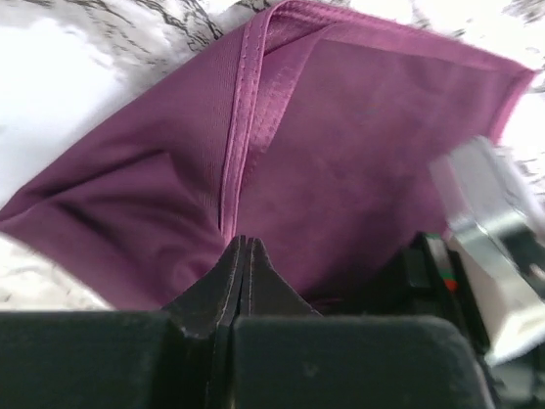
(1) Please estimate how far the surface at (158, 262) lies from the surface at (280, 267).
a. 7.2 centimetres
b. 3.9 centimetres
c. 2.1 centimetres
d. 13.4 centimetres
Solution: a.
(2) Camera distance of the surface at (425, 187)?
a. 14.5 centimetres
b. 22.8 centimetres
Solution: b.
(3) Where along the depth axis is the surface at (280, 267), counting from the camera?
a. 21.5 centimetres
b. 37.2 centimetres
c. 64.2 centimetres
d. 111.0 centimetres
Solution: a.
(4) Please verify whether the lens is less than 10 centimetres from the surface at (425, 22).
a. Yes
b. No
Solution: b.
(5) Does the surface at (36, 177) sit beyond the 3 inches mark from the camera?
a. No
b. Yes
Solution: b.
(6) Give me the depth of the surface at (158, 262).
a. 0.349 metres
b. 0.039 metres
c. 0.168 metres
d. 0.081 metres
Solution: c.
